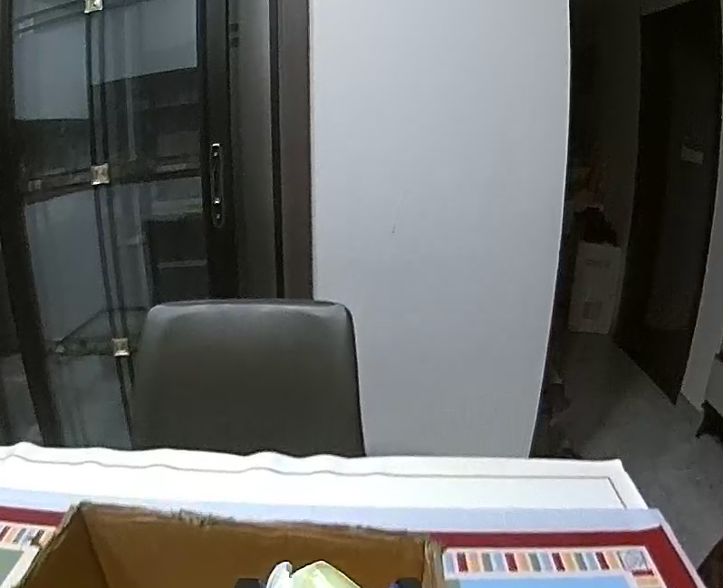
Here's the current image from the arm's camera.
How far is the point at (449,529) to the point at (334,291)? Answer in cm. 89.0 cm
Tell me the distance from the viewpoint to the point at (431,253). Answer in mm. 1338 mm
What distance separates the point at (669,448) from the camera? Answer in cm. 209.5 cm
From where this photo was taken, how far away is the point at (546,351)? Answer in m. 1.396 m
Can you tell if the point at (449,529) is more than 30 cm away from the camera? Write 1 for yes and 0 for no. 1
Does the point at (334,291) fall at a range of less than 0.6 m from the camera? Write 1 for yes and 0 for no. 0
